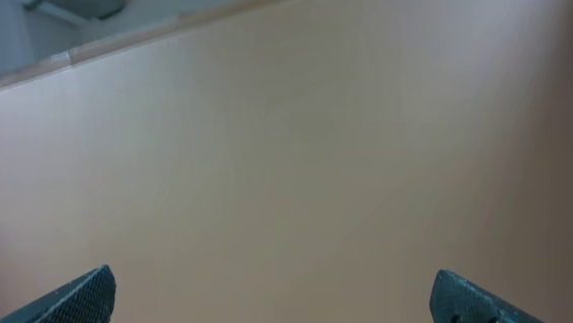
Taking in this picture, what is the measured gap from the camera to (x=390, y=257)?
63.6 cm

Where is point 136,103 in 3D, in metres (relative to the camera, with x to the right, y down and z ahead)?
(-0.333, -0.128, 0.712)

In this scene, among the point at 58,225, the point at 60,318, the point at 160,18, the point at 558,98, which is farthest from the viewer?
the point at 160,18

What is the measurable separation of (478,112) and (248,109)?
42.2 centimetres

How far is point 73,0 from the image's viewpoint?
2457 millimetres

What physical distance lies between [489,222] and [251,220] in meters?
0.446

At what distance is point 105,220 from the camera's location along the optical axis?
748 mm

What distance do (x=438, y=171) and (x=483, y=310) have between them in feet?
1.916

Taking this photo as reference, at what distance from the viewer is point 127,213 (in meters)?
0.735

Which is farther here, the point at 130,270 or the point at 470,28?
the point at 130,270

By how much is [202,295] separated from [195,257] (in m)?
0.086

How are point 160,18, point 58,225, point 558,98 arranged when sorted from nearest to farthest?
point 558,98 < point 58,225 < point 160,18

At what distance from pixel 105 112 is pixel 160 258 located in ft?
1.160

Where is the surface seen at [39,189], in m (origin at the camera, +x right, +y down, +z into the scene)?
(-0.607, 0.070, 0.776)

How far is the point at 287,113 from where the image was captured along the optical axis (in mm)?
652

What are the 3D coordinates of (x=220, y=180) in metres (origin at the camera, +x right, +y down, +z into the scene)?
(-0.141, 0.041, 0.689)

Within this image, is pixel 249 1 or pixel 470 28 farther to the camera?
pixel 249 1

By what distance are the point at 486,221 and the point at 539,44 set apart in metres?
0.313

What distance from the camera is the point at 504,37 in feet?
1.877

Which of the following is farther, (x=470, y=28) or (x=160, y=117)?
(x=160, y=117)

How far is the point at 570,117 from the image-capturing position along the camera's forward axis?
1.853 feet

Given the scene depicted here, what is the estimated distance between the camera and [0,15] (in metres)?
2.291

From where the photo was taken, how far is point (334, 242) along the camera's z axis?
2.144ft
